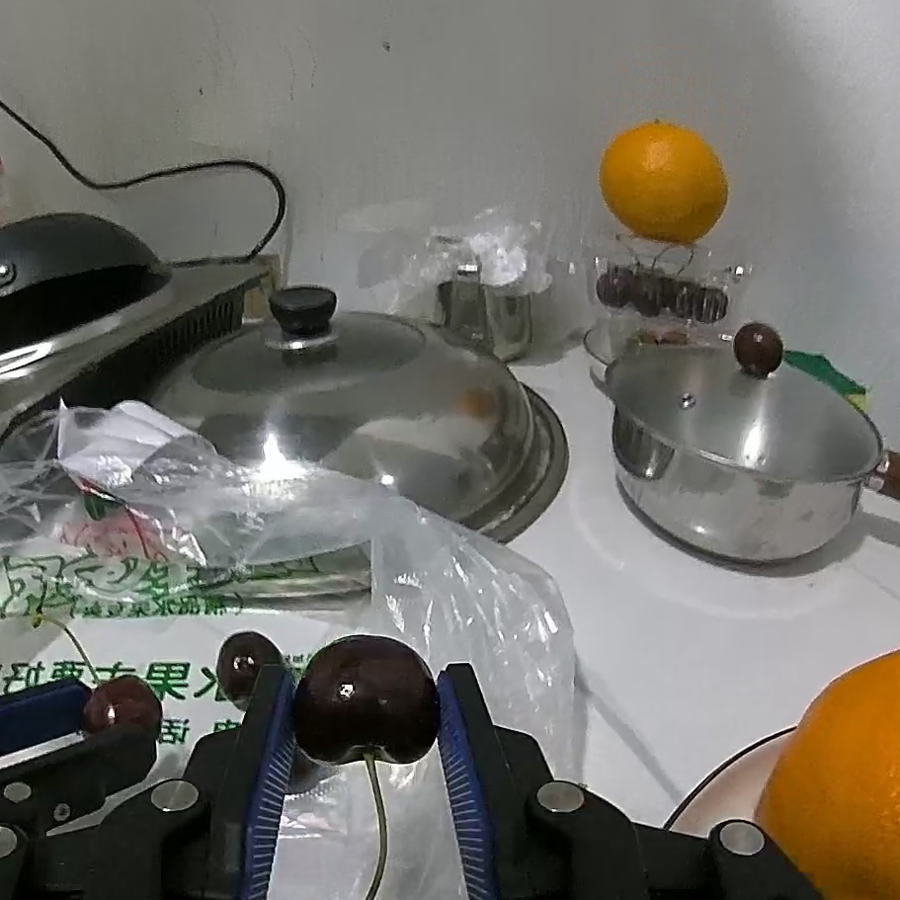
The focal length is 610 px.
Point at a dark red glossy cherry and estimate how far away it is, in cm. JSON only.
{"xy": [364, 697], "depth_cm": 11.1}
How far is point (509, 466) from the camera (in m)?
0.346
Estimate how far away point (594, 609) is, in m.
0.265
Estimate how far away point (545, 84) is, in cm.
42.9
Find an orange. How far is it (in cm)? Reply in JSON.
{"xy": [660, 176], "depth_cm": 32.0}
